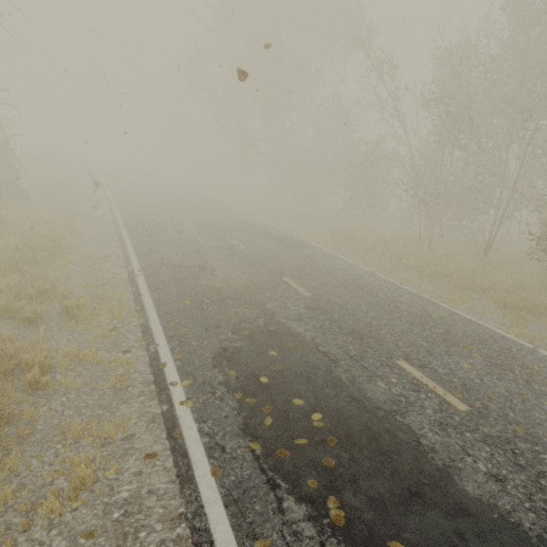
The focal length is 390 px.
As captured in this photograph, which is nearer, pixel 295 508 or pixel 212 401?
pixel 295 508

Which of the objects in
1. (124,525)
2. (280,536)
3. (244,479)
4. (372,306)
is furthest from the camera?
(372,306)

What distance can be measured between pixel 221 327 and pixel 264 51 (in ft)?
85.3

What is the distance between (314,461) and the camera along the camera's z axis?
13.7 feet

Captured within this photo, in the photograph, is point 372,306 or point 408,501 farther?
point 372,306

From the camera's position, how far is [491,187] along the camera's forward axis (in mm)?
14592

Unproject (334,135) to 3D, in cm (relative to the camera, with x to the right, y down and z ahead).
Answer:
(491, -1071, 3111)

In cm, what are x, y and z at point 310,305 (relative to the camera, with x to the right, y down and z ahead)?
(87, 74, 889)

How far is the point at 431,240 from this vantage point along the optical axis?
1938cm

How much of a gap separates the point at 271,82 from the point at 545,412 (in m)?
26.7

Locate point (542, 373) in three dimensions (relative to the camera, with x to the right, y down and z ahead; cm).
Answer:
(488, 180, 652)

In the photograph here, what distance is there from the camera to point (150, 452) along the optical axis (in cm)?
447

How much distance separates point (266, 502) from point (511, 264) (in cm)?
1554

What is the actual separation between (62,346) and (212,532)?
4.69m

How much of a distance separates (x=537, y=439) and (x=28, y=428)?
6.28 m

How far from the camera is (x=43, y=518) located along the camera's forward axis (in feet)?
11.9

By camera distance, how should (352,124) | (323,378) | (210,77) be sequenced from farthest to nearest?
(210,77)
(352,124)
(323,378)

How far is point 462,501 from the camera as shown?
3642mm

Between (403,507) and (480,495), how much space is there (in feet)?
2.89

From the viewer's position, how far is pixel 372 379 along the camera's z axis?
585 centimetres

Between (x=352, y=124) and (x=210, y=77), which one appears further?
(x=210, y=77)

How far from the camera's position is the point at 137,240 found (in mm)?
14170
